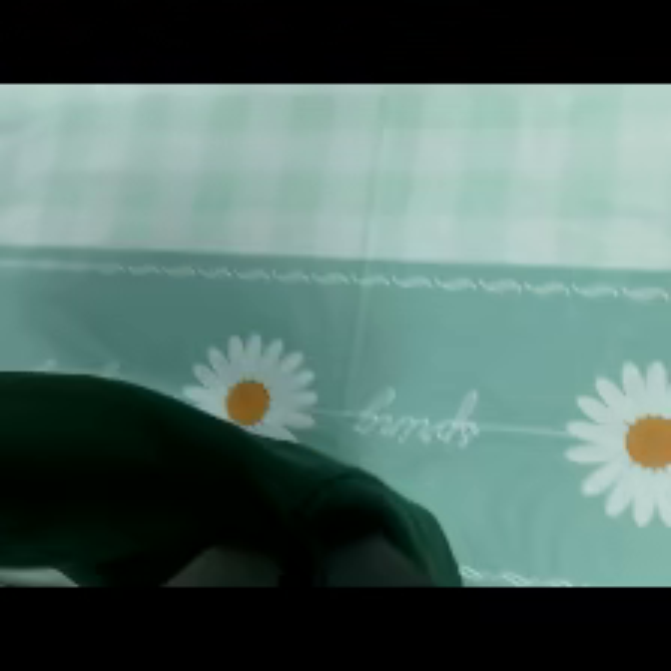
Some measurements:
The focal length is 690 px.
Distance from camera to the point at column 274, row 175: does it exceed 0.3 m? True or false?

true

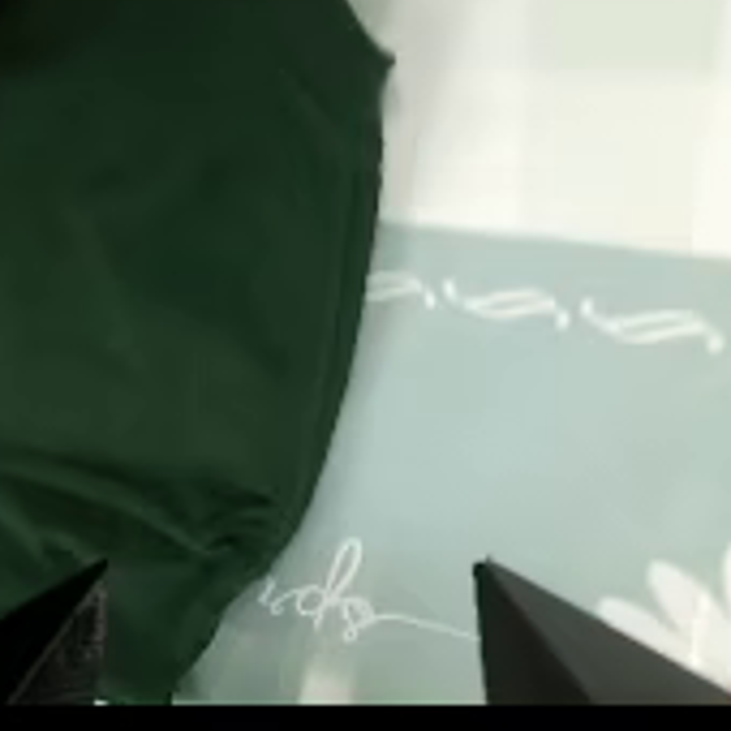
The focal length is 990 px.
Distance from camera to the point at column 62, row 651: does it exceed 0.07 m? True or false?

true

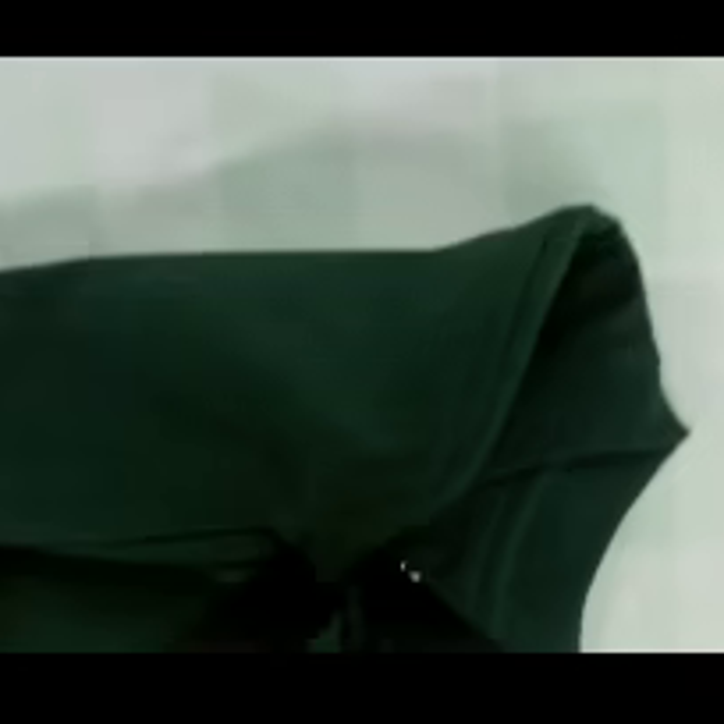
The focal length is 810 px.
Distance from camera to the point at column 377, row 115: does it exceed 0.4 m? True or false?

false

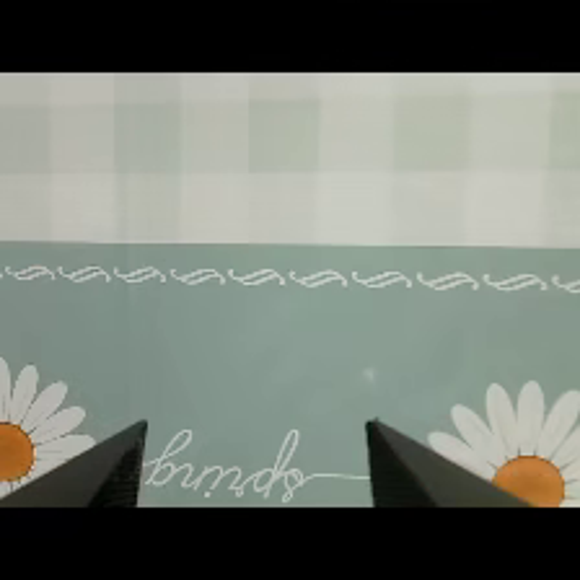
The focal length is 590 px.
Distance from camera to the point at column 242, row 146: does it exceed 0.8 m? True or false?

false

